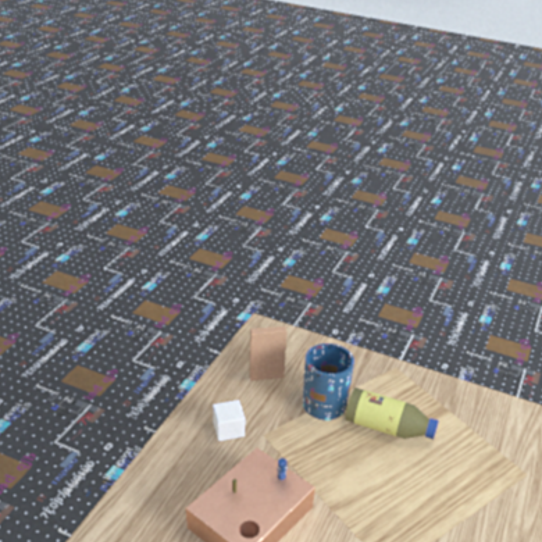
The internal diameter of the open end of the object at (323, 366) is 7cm.
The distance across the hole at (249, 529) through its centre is 3cm.
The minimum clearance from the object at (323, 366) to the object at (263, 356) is 5cm.
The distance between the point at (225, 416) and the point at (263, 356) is 13cm.
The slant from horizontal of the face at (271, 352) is 90 deg.
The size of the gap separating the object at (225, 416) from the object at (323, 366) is 10cm.
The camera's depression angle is 34 deg.
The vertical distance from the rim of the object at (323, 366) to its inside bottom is 9cm.
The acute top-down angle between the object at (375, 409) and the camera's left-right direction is 23 deg.
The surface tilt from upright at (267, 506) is 90 deg.
